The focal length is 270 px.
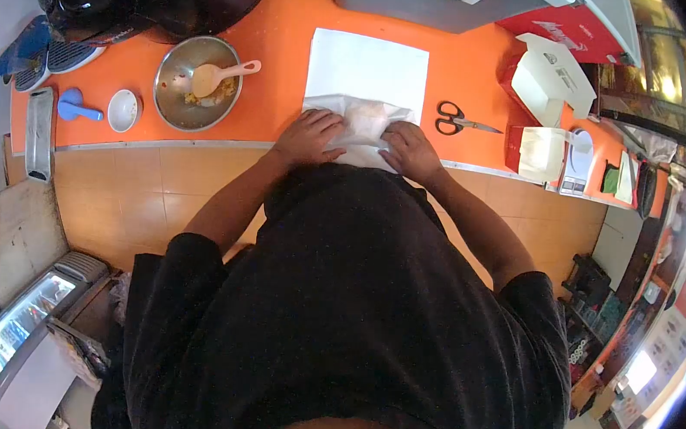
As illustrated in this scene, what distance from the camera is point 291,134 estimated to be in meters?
0.461

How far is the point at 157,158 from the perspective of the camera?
4.015 feet

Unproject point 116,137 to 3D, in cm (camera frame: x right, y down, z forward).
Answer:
(-56.7, -19.2, 46.6)

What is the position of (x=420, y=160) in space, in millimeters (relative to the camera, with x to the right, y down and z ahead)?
(149, -102, 487)

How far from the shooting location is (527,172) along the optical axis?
550 mm

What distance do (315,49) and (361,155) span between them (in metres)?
0.244

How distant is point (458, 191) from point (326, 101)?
31.1 cm

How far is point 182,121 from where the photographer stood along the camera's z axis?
442 mm

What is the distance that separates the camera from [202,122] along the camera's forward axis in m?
0.462

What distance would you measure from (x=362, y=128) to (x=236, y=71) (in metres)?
0.261

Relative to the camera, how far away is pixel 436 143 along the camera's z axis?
551 mm

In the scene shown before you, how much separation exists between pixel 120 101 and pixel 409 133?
65.0cm

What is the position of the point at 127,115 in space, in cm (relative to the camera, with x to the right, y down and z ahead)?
(-49.4, -22.9, 42.9)

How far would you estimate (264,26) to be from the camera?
43.2cm

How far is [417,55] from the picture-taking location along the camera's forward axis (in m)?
0.479

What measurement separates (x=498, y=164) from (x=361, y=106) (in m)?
0.379

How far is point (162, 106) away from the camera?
1.345ft
